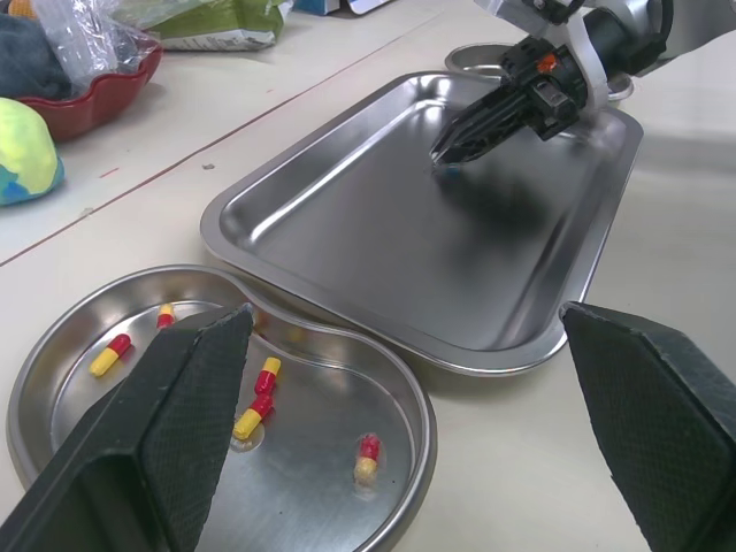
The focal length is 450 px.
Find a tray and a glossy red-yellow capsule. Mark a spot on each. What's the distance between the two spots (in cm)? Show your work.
Tray: at (458, 267), depth ≈ 26.2 cm
Glossy red-yellow capsule: at (119, 345), depth ≈ 21.2 cm
Difference in the image plane ≈ 17.4 cm
Depth difference = 26.2 − 21.2 = 5.0 cm
Distance = √(difference in the image plane² + depth difference²) = √(17.4² + 5.0²) = 18.1 cm
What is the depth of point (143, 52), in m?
0.372
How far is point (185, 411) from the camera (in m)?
0.067
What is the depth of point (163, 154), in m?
0.351
